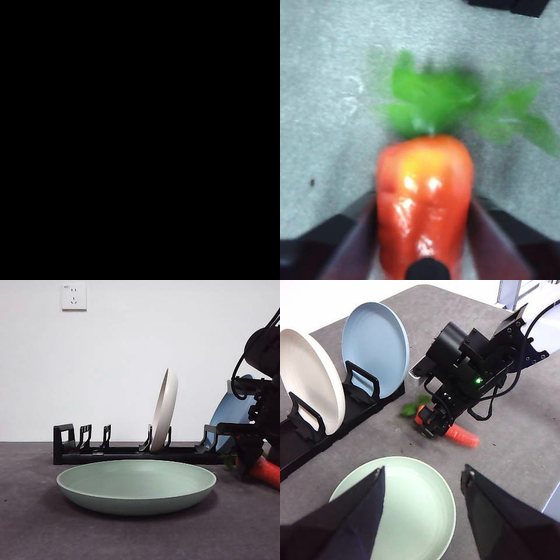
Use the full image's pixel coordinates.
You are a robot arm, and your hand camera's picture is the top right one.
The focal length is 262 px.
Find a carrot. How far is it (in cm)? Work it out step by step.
Location: (425, 169)
Endpoints: (377, 207), (468, 207)
Size in the image = 468 - 377 = 91 px
Physical size ≈ 3.6 cm
Distance from the camera = focal length * physical size / size in the image = 262 * 3.6 / 91 = 10.4 cm
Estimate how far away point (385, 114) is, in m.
0.144
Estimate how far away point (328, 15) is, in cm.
15.5
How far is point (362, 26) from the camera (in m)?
0.153
